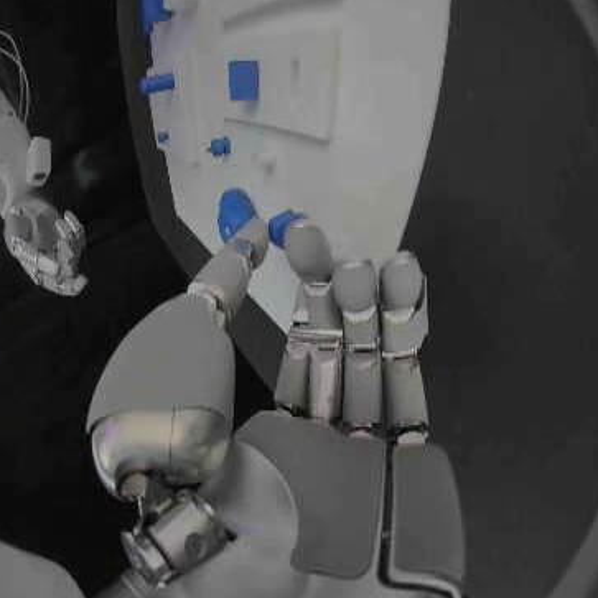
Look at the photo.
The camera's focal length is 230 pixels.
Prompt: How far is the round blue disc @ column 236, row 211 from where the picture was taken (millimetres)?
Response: 191

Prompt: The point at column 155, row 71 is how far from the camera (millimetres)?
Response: 210

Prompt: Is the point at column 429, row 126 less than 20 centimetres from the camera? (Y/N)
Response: Y.

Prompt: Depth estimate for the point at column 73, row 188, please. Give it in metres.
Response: 0.601

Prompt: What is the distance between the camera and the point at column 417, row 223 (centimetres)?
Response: 11.3

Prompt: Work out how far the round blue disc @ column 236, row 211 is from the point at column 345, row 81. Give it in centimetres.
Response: 13.0

